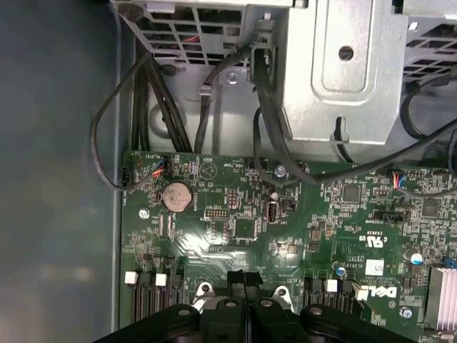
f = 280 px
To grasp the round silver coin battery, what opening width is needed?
2.1cm.
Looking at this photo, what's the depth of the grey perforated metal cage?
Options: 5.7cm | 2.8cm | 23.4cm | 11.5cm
11.5cm
